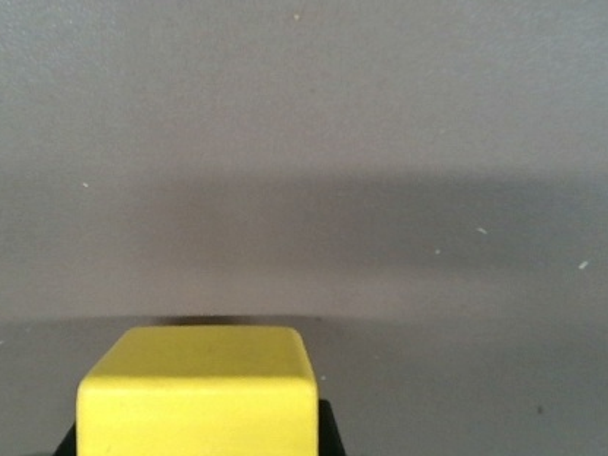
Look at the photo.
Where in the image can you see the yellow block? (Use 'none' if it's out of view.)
[192, 409]
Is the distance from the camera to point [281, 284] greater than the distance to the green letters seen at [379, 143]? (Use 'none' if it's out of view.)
none
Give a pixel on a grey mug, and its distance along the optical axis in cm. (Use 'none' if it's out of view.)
none
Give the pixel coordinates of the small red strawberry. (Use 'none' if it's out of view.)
none
